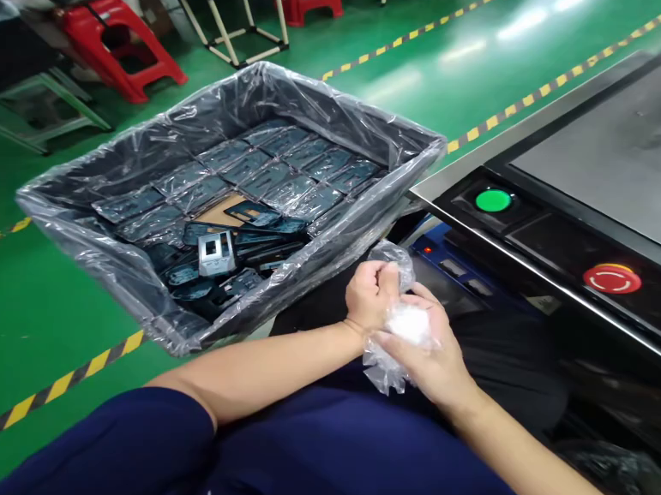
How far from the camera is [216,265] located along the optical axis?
19.31 inches

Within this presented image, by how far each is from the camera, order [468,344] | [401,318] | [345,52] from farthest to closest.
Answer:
[345,52] > [468,344] > [401,318]

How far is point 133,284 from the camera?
1.338 ft

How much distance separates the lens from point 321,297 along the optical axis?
0.476 metres

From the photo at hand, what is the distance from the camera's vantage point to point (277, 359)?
274mm

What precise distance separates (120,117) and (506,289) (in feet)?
7.116

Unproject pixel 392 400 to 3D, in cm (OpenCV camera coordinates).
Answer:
(5.8, 19.0, 27.4)

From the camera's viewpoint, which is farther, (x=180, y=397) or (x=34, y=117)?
(x=34, y=117)

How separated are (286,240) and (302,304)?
0.574 feet

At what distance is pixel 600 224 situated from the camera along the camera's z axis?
29.4 centimetres

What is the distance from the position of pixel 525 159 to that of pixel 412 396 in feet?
1.189

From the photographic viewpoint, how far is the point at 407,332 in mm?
283

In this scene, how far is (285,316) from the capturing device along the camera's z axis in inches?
18.68

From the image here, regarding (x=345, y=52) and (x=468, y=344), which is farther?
(x=345, y=52)

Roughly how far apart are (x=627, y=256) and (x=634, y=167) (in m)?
0.134

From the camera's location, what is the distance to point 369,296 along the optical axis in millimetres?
314

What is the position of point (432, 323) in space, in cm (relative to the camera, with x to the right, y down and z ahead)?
(10.4, 10.2, 29.2)

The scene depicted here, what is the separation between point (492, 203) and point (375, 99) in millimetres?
2380

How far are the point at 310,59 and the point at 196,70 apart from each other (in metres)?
0.725

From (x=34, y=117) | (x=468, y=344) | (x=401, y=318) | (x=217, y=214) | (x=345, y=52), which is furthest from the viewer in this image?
(x=345, y=52)

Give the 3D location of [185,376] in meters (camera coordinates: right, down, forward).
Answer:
(-0.132, 0.154, 0.249)

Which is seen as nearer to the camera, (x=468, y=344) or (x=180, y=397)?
(x=180, y=397)

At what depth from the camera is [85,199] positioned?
0.529 m
